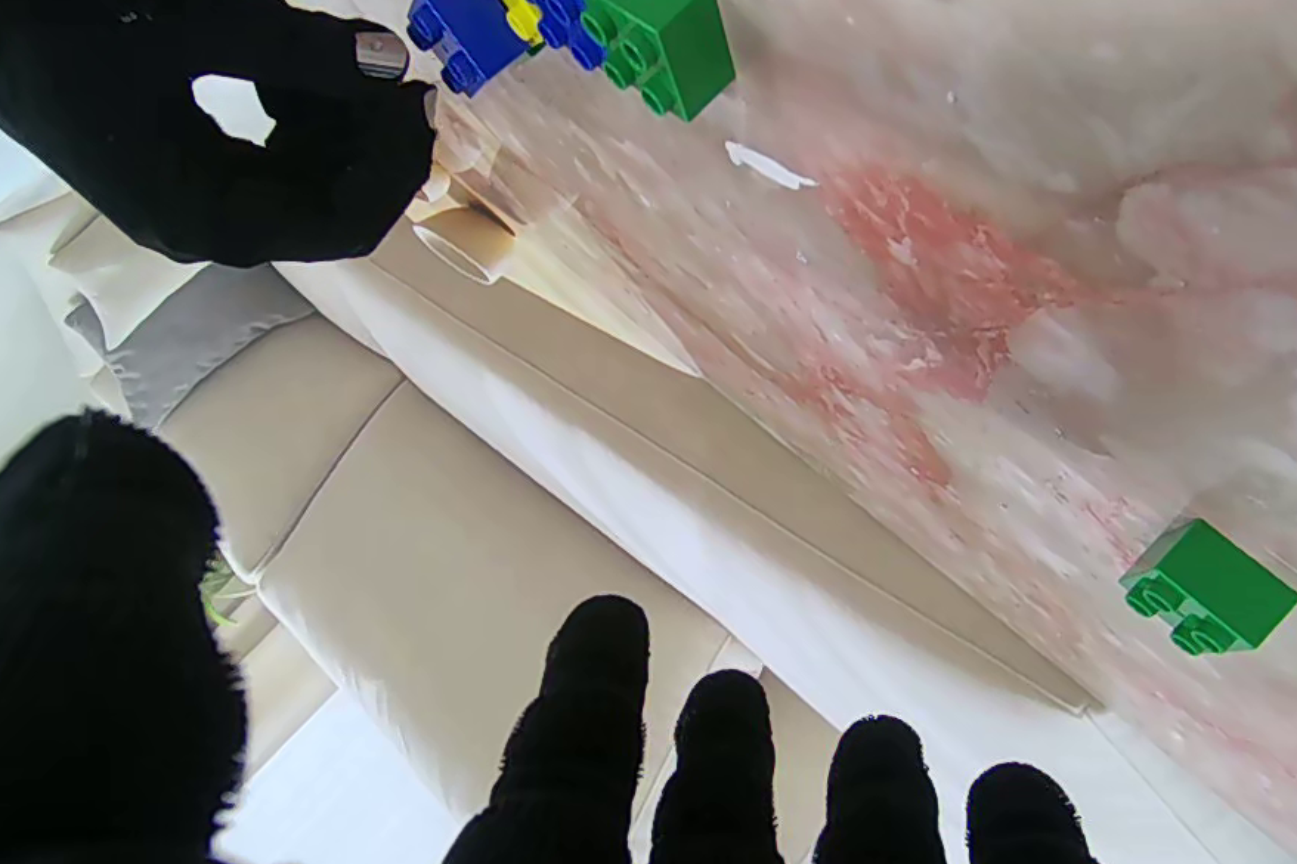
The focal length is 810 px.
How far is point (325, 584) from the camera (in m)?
0.62
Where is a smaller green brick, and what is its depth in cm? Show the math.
Location: (1195, 582)
Opposite edges: (1171, 637), (1242, 551)
Span in pixels = √((1242 - 1171)² + (637 - 551)²) = 112 px
Actual span ≈ 3.3 cm
Distance = focal length · actual span / span in pixels = 810 · 3.3 / 112 = 23.9 cm
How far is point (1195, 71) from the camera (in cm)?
11.9
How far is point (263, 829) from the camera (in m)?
0.58
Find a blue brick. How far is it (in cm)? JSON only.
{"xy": [454, 28], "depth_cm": 25.9}
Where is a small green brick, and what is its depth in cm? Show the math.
Location: (650, 16)
Opposite edges: (607, 48), (720, 17)
Span in pixels = √((720 - 607)² + (48 - 17)²) = 117 px
Actual span ≈ 3.0 cm
Distance = focal length · actual span / span in pixels = 810 · 3.0 / 117 = 20.8 cm
